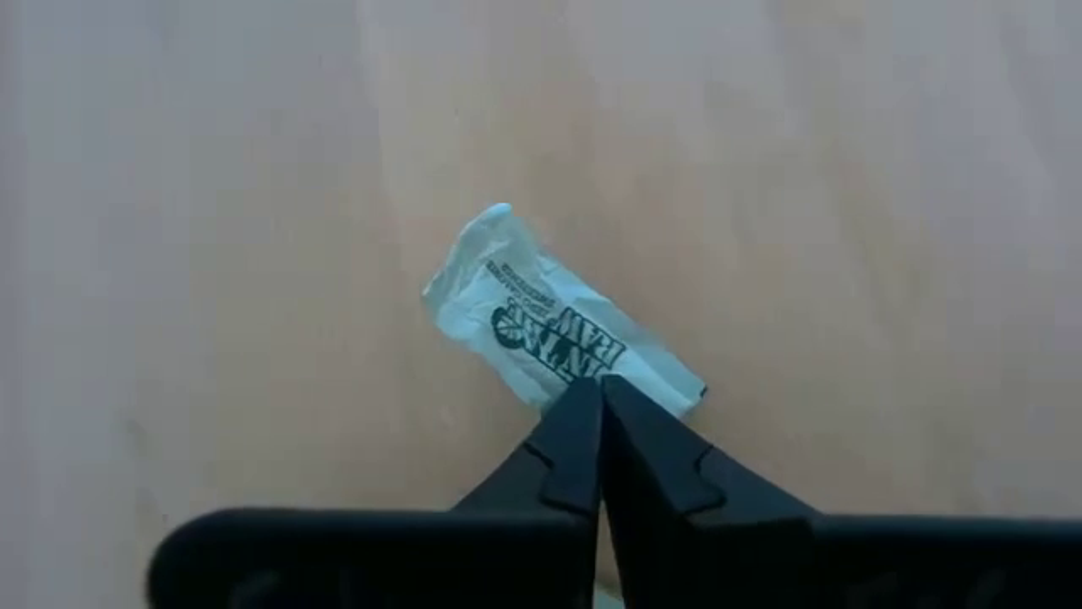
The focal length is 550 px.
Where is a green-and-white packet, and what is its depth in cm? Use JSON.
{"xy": [509, 303], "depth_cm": 11.3}
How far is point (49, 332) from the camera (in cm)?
12.8
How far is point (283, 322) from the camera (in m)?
0.122
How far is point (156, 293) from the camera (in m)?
0.127
